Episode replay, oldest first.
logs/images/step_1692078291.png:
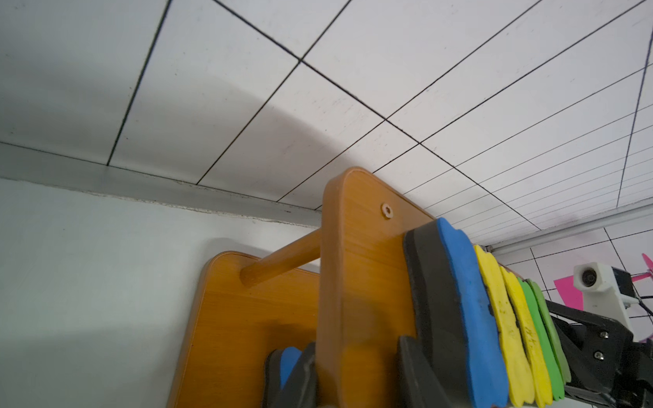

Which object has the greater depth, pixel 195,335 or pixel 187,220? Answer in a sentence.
Of pixel 195,335 and pixel 187,220, the one with the larger depth is pixel 187,220.

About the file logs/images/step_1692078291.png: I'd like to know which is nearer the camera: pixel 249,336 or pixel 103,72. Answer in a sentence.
The nearer to the camera, of pixel 249,336 and pixel 103,72, is pixel 103,72.

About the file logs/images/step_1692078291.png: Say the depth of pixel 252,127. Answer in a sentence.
The distance from the camera to pixel 252,127 is 190 millimetres.

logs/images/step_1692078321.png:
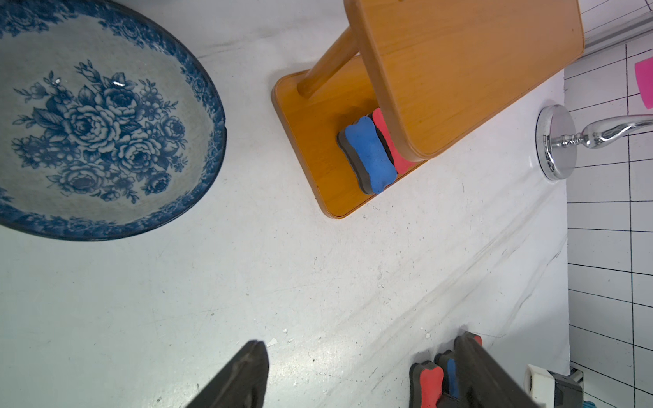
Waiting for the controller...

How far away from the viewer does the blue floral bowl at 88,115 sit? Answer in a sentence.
The z-distance from the camera to the blue floral bowl at 88,115 is 182 millimetres.

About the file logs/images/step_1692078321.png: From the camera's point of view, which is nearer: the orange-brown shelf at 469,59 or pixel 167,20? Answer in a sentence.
Comparing the orange-brown shelf at 469,59 and pixel 167,20, the smaller distance from the camera belongs to the orange-brown shelf at 469,59.

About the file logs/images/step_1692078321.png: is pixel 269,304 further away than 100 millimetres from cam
Yes

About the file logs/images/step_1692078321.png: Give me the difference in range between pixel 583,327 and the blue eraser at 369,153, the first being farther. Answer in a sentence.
Relative to the blue eraser at 369,153, pixel 583,327 is further back by 301 millimetres.

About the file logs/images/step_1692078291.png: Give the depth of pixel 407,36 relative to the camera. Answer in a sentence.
From the lens, pixel 407,36 is about 143 millimetres away.

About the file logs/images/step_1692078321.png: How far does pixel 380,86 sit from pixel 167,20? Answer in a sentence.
The 3D distance between pixel 167,20 and pixel 380,86 comes to 184 millimetres.

